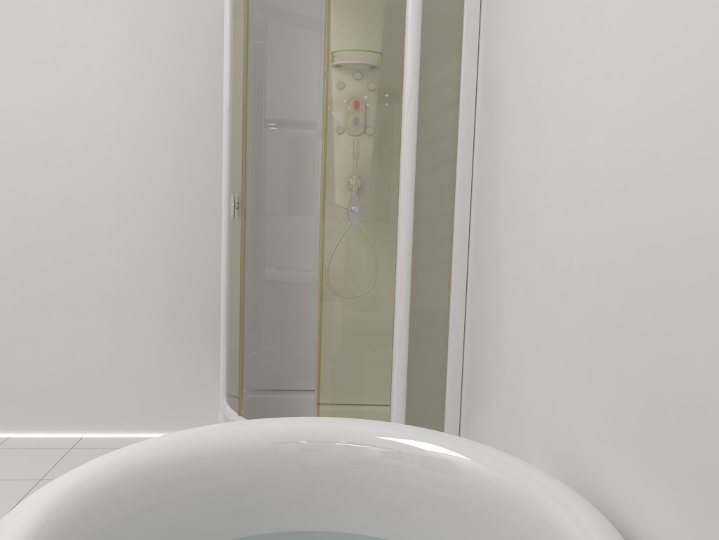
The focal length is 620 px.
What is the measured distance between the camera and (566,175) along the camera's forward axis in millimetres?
1355

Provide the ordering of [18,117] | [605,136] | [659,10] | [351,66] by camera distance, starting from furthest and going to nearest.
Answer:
[18,117]
[351,66]
[605,136]
[659,10]

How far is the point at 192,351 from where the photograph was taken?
117 inches

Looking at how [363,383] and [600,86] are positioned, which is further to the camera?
[363,383]

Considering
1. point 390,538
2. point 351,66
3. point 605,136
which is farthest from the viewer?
point 351,66

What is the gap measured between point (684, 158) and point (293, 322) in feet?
7.36

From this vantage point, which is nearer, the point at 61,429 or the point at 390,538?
the point at 390,538

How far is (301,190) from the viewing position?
9.60 feet

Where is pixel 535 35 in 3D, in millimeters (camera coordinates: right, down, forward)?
(442, -588, 1565)

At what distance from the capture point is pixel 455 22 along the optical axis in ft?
6.75

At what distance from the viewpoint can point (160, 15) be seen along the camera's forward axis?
111 inches

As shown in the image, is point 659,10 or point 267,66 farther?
point 267,66

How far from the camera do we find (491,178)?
75.1 inches

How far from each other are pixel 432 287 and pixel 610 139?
3.42 feet

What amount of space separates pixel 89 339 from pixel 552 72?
7.90 feet

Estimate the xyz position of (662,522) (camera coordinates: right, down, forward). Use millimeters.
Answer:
(469, 390, 963)

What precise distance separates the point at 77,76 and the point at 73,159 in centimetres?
38

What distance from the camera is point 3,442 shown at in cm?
287

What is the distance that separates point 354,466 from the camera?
1331 mm

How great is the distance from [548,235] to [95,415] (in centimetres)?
242

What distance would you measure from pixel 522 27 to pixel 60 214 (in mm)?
2214

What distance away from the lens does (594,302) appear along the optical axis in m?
1.21

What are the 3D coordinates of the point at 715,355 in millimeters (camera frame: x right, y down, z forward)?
(485, 116, 847)
